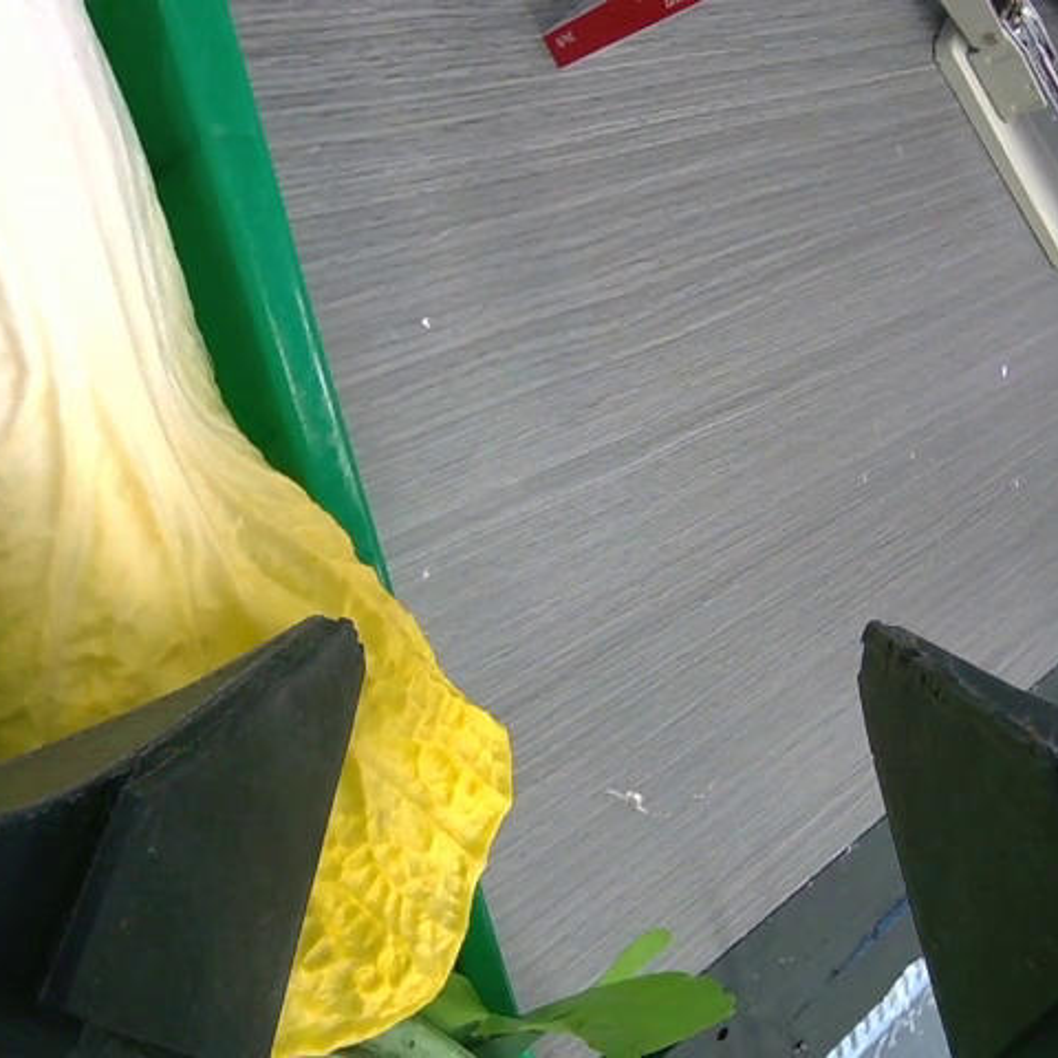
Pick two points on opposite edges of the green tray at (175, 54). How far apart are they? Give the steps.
Actual size ~ 2.3 cm
Edge pixels: (195, 308), (301, 271)
Apparent size = sqrt((301 - 195)**2 + (308 - 271)**2) = 112 px
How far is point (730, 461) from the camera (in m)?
0.33
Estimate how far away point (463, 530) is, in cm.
26.5
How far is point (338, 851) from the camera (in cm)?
13.7
